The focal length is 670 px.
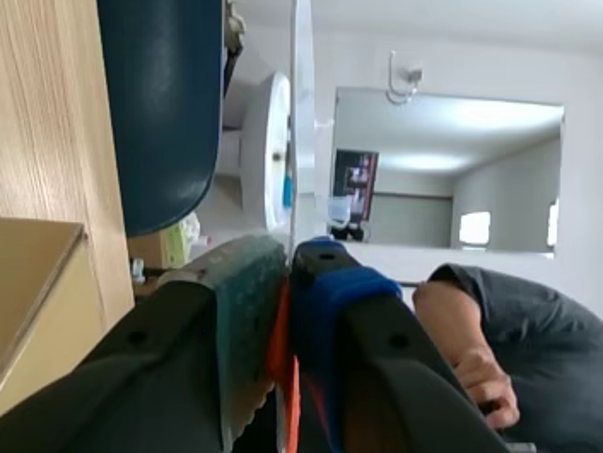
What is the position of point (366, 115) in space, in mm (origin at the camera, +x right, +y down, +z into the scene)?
(260, -440, 2662)

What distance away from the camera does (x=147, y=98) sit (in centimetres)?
56.7

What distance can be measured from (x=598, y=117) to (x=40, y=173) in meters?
2.51

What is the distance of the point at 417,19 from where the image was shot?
2.41 m

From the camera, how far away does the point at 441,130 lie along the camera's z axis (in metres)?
2.69

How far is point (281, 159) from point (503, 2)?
0.93m

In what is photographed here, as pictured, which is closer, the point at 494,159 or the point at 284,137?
the point at 284,137

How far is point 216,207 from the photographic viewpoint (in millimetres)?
2431

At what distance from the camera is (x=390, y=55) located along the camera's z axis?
8.485 ft

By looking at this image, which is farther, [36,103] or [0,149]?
[36,103]

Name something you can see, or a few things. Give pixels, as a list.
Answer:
- paddle (303, 98)

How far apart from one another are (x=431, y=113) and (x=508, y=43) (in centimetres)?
39.2

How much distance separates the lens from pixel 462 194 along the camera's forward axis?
9.084ft

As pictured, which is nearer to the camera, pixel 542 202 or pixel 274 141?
pixel 274 141

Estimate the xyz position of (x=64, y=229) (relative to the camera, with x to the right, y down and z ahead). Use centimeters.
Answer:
(-7.2, 0.1, 20.8)

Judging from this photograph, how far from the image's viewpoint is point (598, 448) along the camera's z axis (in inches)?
40.41

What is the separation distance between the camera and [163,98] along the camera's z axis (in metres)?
0.58

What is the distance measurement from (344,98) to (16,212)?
2.31 metres
